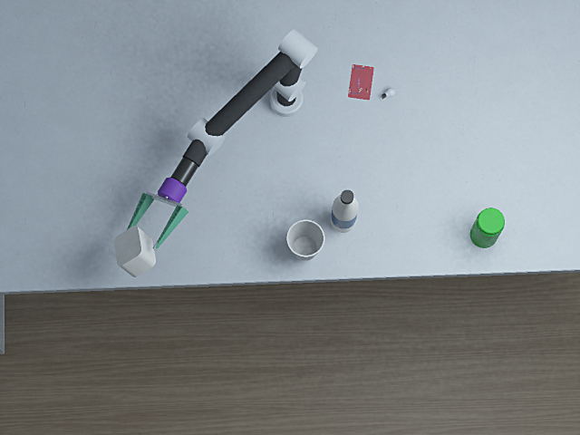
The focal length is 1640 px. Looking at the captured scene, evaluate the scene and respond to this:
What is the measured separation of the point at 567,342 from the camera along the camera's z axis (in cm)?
468.2

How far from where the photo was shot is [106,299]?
4700mm

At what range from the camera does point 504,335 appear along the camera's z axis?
4685 millimetres

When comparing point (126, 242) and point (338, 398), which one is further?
point (338, 398)

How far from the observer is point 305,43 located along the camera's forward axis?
3.683m

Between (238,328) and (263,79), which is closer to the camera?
(263,79)

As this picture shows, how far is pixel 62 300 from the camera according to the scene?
15.414 ft

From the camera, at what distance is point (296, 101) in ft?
12.990

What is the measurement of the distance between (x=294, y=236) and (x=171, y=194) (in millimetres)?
314

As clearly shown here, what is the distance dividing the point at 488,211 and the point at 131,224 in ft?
2.719

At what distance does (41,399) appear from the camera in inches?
182.25

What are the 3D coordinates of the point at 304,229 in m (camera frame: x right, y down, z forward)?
(0.033, 0.029, 3.870)

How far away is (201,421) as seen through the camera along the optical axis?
461.8cm

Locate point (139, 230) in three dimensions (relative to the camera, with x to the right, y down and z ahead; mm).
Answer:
(-347, 30, 3778)

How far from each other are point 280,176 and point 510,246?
1.884ft

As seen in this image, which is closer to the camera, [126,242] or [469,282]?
[126,242]

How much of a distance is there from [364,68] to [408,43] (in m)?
0.126
